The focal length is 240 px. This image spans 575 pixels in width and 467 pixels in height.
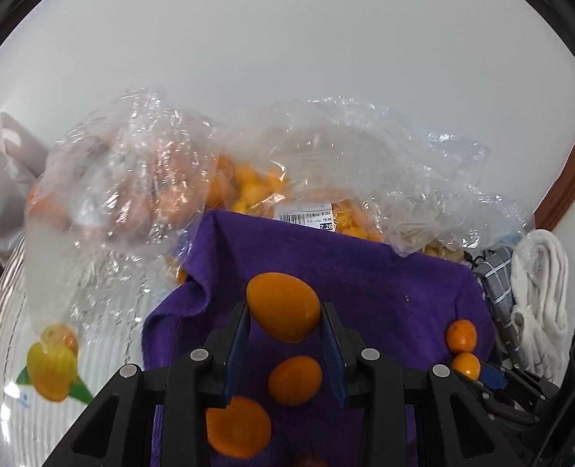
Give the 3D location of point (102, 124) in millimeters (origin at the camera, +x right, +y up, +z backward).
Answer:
(-158, 97, -146)

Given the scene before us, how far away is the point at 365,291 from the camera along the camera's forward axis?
0.723ft

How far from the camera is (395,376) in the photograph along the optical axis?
62 millimetres

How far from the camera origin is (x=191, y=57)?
0.636ft

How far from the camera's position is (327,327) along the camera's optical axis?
0.314 feet

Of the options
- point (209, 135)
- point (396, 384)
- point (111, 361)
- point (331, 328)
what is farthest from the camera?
point (209, 135)

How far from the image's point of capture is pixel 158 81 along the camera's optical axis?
8.13 inches

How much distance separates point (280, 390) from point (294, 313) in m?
0.061

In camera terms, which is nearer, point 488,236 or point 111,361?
point 111,361

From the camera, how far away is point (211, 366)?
0.071 metres

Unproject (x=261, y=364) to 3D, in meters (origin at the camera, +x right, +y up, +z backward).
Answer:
(-0.018, -0.091, -0.149)

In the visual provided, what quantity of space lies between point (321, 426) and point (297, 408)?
2.3 cm

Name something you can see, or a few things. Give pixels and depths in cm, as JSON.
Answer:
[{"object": "oval orange fruit", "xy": [283, 307], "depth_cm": 10.4}, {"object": "price label", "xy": [306, 221], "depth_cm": 22.1}]

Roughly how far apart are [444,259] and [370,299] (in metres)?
0.119

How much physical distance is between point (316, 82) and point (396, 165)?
129 millimetres

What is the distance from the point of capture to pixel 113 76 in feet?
0.612

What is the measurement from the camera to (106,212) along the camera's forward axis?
0.158 metres

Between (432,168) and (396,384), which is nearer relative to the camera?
(396,384)
